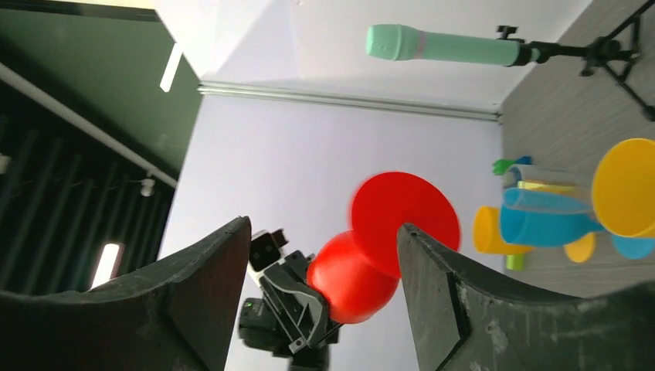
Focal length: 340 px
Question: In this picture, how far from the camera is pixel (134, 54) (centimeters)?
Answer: 151.3 cm

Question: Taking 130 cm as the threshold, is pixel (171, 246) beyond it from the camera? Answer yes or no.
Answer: no

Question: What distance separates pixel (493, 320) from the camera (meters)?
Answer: 0.060 m

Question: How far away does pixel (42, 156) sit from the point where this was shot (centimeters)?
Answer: 163.4 cm

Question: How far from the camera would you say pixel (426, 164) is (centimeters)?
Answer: 100.0 cm

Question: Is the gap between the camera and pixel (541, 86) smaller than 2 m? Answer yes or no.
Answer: yes

